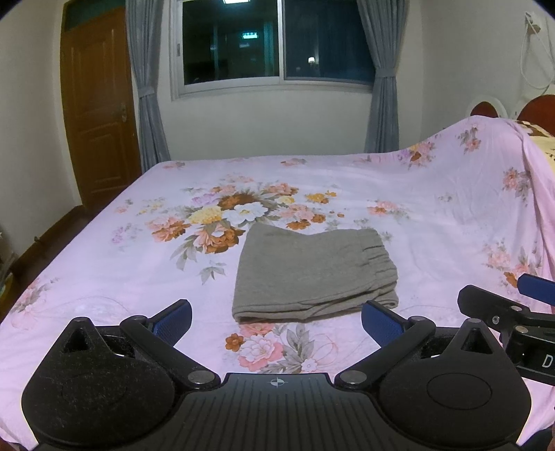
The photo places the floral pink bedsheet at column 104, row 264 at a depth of 21.5 inches.
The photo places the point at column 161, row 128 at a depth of 69.4 inches.
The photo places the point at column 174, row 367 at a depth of 2.5 inches.
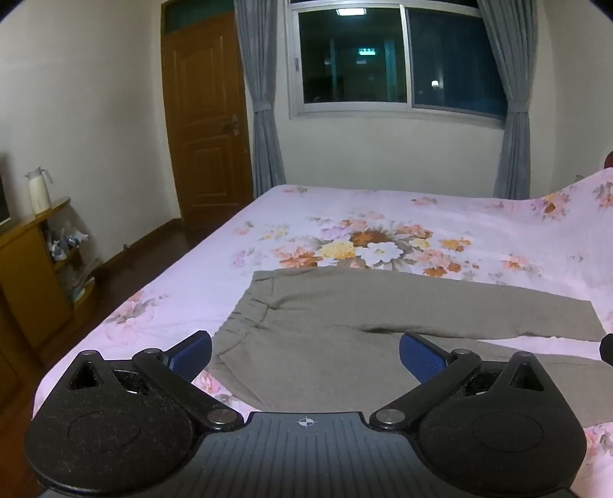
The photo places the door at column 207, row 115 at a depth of 80.9 inches.
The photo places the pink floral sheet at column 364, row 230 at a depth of 36.7 inches.
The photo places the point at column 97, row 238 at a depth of 70.3 inches.
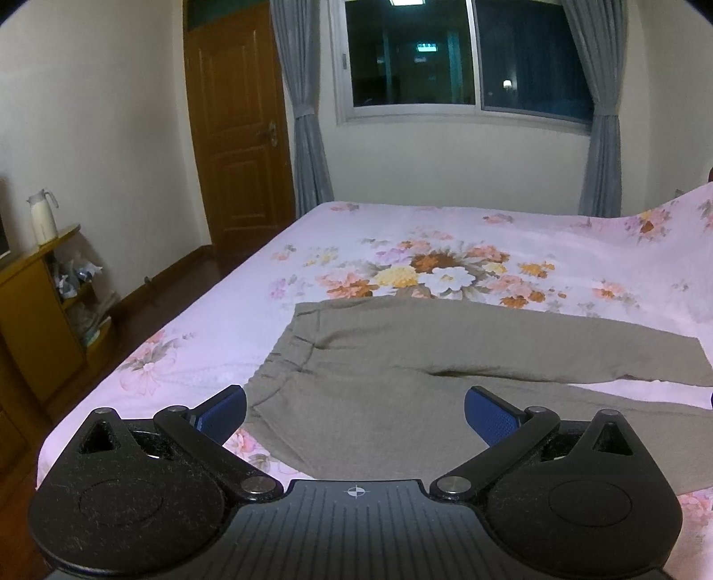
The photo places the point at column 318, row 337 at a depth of 23.0 inches.
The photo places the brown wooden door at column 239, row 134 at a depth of 80.4 inches.
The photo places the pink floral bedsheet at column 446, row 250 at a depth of 35.5 inches.
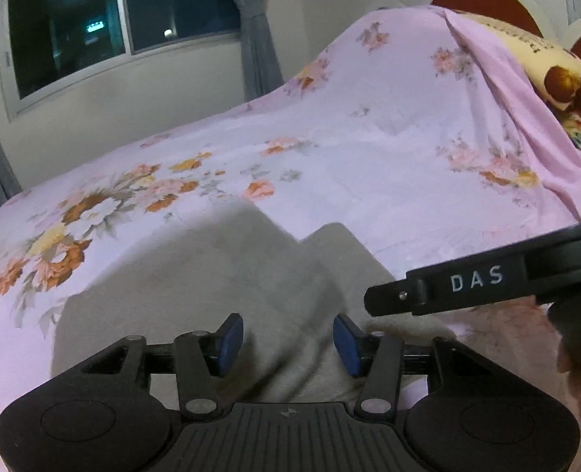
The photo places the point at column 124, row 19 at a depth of 50.4 inches.
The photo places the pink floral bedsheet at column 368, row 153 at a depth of 21.9 inches.
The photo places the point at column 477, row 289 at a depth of 3.9 inches.
